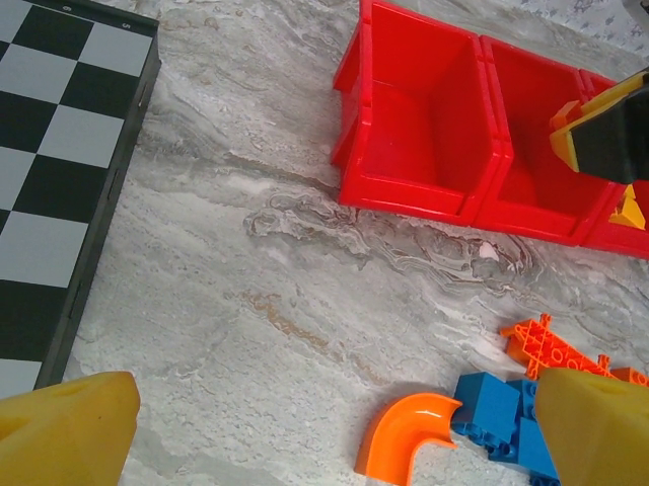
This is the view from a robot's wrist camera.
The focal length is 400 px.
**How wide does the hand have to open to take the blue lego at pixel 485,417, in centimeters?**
3.8 centimeters

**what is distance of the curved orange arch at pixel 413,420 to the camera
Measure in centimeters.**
27.8 centimeters

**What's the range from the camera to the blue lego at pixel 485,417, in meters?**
0.275 meters

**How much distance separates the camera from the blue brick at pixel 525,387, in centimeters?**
30.7 centimeters

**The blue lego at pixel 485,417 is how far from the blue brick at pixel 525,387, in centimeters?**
5.6 centimeters

